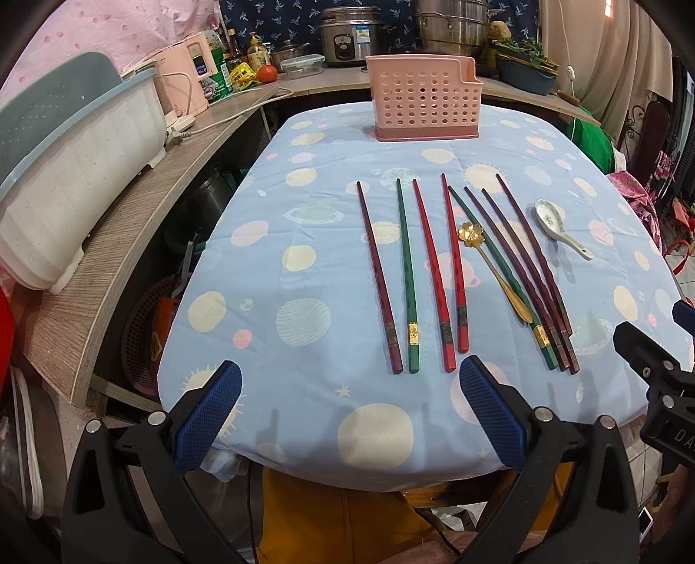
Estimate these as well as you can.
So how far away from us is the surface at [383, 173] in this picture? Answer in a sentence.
The surface at [383, 173] has a depth from the camera of 337 mm.
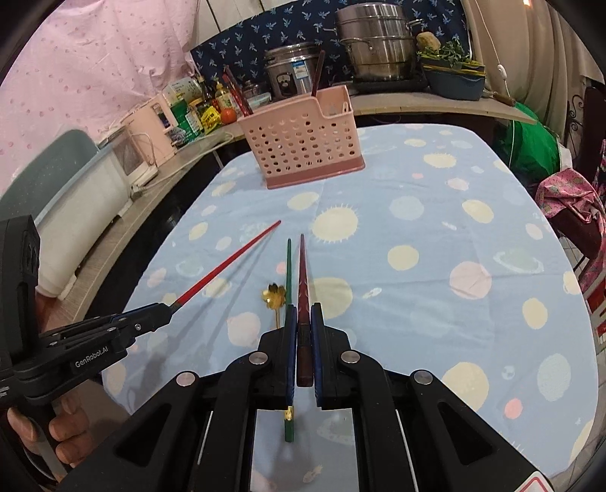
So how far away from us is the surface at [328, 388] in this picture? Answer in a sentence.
The surface at [328, 388] has a depth from the camera of 67 mm.
